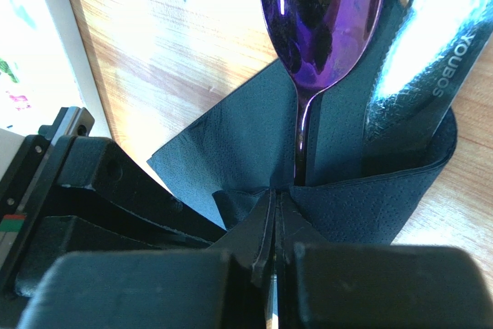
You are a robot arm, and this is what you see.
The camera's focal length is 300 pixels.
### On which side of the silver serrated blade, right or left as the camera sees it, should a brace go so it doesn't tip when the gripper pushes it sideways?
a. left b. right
b

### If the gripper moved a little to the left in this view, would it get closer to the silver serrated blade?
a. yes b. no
b

